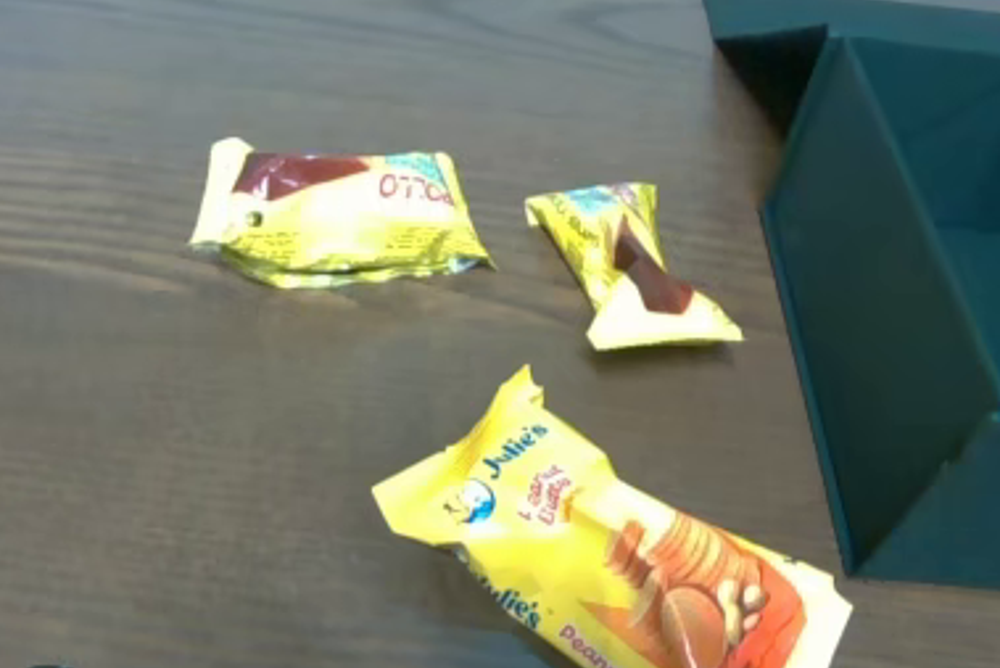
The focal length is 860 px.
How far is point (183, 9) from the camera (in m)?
0.449
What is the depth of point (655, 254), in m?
0.303
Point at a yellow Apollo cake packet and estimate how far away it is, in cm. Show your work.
Location: (315, 217)
Opposite edges: (201, 208), (469, 228)
Size in the image = sqrt((469 - 201)**2 + (228 - 208)**2) = 269 px
Physical size ~ 9.5 cm
Distance = focal length * physical size / size in the image = 860 * 9.5 / 269 = 30.4 cm
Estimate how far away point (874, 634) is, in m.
0.242
